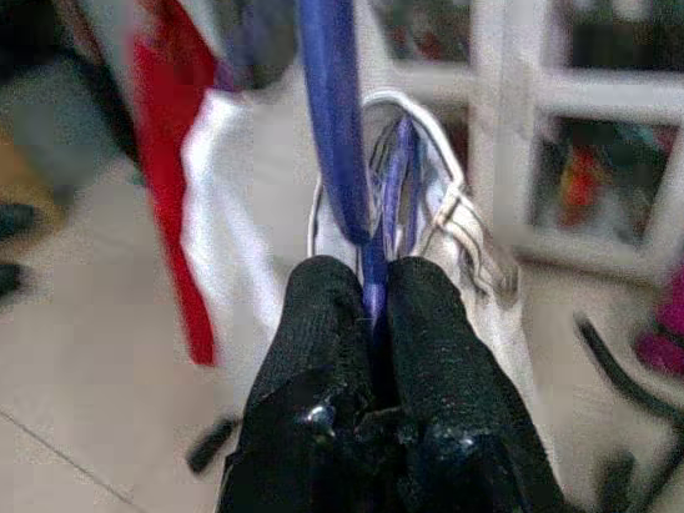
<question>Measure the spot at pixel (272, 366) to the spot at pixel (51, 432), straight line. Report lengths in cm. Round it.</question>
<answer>approximately 117 cm</answer>
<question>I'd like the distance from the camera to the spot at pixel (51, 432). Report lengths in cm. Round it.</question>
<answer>approximately 102 cm</answer>
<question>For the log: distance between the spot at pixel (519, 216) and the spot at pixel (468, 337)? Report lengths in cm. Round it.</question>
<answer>approximately 105 cm</answer>
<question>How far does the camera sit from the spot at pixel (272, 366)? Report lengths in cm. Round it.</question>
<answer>approximately 7 cm</answer>
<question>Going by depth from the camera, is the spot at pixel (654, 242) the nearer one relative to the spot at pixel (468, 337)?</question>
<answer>no</answer>
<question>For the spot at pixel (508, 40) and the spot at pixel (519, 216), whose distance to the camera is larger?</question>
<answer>the spot at pixel (519, 216)</answer>
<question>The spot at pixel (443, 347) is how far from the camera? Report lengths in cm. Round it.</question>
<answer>approximately 7 cm</answer>
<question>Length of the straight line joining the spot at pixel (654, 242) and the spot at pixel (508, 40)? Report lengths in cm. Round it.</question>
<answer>approximately 47 cm</answer>
